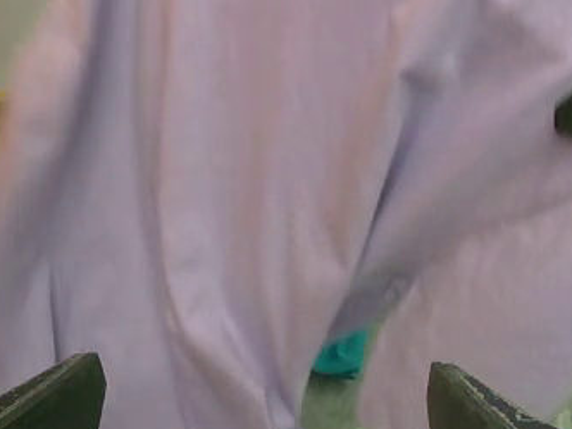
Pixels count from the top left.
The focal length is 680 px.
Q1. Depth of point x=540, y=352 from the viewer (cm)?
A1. roughly 29.3 cm

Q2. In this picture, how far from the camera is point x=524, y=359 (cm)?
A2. roughly 29.7 cm

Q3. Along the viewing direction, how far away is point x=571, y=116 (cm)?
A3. roughly 27.5 cm

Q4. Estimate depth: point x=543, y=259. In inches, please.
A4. roughly 11.4 in

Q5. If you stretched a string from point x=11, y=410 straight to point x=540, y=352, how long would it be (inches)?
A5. roughly 9.7 in

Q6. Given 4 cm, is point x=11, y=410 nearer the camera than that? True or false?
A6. false

